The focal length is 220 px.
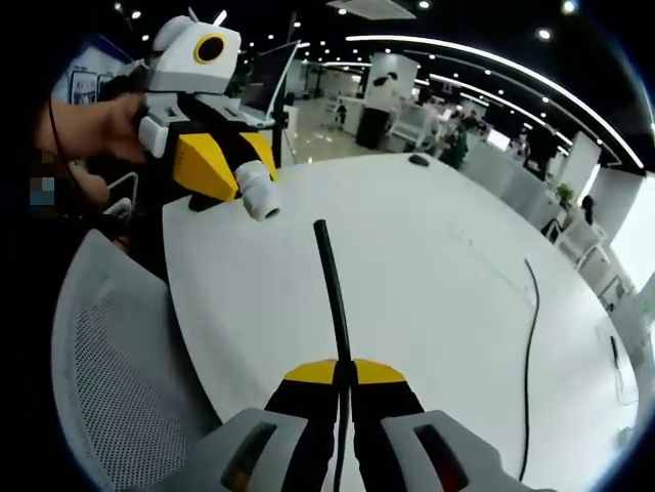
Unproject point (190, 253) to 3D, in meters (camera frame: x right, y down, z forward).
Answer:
(-0.258, -0.002, 0.322)

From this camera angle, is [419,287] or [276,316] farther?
[419,287]

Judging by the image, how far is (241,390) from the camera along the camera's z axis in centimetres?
19.4

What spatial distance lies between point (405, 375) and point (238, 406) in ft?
0.67

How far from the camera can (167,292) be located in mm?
266

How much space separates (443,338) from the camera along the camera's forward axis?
0.916ft

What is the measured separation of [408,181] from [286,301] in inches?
22.90

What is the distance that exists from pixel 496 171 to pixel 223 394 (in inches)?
49.15

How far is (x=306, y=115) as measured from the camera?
4183 mm

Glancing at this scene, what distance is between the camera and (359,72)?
12.744 feet

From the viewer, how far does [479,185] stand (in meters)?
0.88

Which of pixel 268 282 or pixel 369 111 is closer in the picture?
pixel 268 282

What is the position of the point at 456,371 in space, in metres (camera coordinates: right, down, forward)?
(0.170, 0.165, 0.240)

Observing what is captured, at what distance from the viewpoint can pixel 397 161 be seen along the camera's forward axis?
32.37 inches

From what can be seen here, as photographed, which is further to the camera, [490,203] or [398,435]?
[490,203]

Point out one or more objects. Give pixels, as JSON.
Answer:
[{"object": "thin black cable", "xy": [331, 271]}]

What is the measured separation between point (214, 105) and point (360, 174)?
0.56 m

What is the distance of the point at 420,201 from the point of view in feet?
1.91
